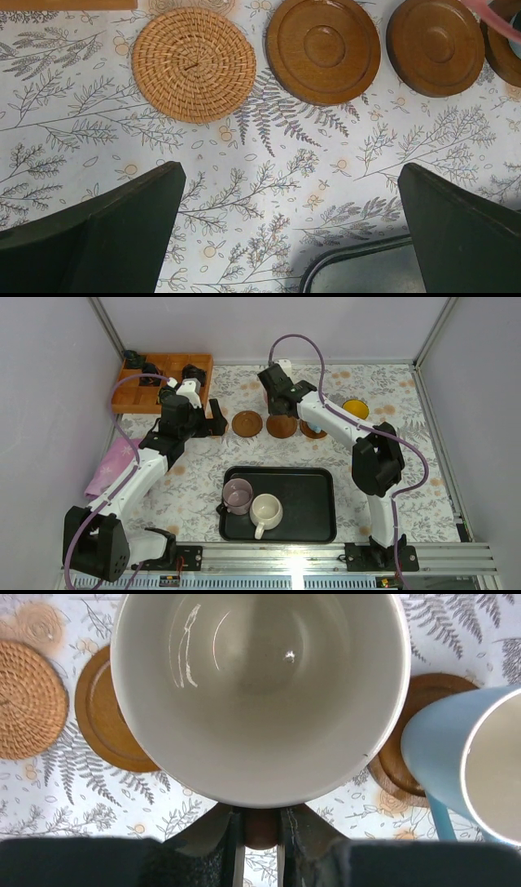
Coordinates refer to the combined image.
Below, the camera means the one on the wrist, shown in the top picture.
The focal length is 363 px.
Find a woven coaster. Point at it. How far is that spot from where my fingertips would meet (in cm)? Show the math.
Where the fingertips would meet: pixel (290, 170), depth: about 14.9 cm
Woven coaster: pixel (193, 64), depth: about 29.9 cm
Forward = object depth - fingertip depth = 29.9 - 14.9 = 15.0 cm
Right of the fingertips: about -8.4 cm
Down from the fingertips: about -6.9 cm
Straight-line distance = sqrt(forward^2 + right^2 + down^2) = sqrt(15.0^2 + (-8.4)^2 + (-6.9)^2) = 18.5 cm
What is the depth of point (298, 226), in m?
0.310
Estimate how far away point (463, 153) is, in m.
0.366
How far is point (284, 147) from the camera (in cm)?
31.7
